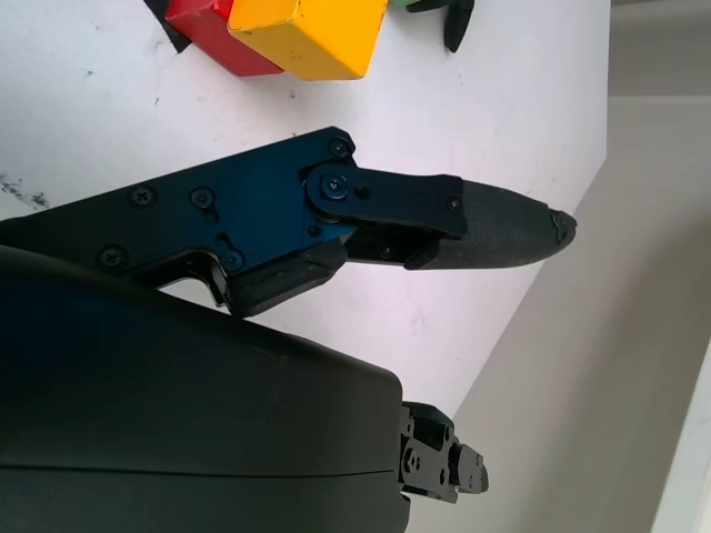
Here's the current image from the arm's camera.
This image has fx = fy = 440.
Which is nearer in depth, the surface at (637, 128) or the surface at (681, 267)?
I'd say the surface at (681, 267).

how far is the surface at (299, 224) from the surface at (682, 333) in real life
They're about 40.9 inches apart.

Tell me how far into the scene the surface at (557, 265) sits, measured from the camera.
It's roughly 41.4 inches from the lens.

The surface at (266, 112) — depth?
It's 11.1 inches away.

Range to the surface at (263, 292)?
Estimated at 3.3 inches.

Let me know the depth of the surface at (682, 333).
That's 34.6 inches.

